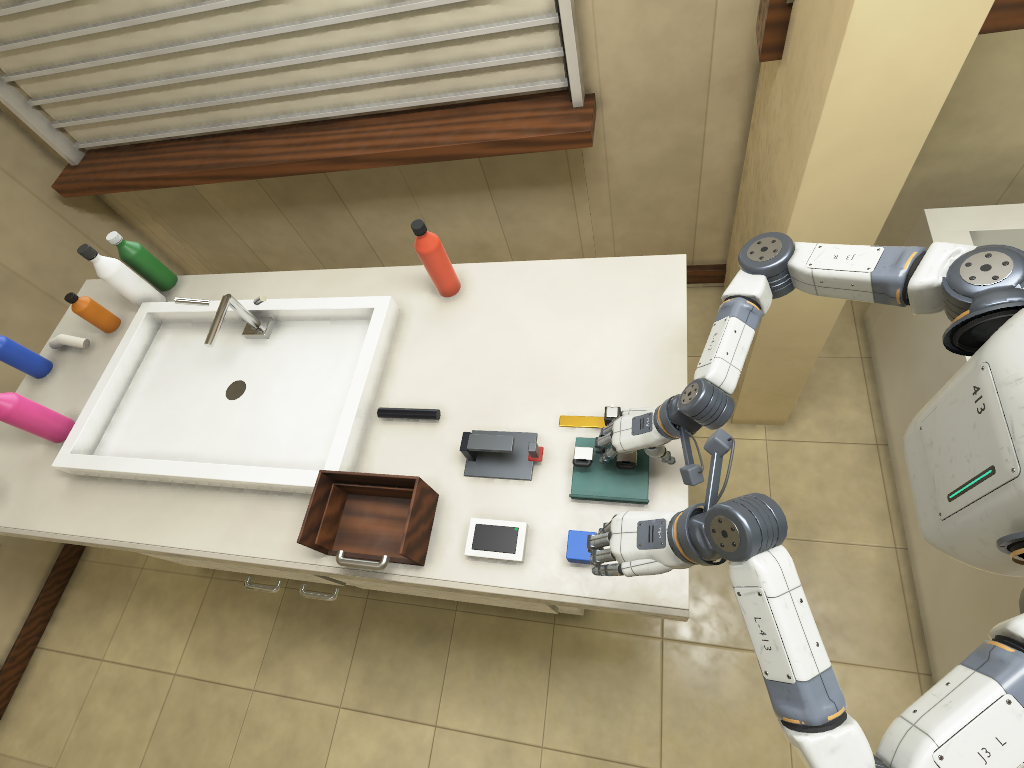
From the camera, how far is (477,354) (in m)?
1.231

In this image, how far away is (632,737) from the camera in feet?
5.005

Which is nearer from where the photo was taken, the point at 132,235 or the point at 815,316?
the point at 815,316

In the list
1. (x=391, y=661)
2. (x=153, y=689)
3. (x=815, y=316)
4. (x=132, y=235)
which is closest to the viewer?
(x=815, y=316)

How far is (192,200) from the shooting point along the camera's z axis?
2.236 m

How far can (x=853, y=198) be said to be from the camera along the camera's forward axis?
1007 mm

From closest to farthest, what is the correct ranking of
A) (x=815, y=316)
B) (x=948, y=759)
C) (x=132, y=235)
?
(x=948, y=759)
(x=815, y=316)
(x=132, y=235)

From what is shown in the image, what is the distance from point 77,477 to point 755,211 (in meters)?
1.863

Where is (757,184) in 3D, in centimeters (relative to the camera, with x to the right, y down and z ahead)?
(65.8, -53.4, 145.3)

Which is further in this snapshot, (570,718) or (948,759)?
(570,718)

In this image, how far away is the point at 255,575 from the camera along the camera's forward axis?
2.021m

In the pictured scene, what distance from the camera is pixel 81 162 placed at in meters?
2.071

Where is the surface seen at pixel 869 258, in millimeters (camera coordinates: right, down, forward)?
(486, -171, 737)

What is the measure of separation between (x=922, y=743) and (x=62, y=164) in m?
2.974

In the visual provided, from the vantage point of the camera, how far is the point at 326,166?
5.762 feet

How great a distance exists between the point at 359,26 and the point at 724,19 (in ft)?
3.198

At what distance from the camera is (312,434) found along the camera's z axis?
4.003ft

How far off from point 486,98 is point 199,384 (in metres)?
1.160

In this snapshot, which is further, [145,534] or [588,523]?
[145,534]

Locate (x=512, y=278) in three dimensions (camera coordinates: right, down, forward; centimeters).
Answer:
(0.1, -25.6, 131.7)

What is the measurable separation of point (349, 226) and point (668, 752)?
213.1cm

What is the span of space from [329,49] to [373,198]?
562 millimetres

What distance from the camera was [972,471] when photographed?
61.3 centimetres
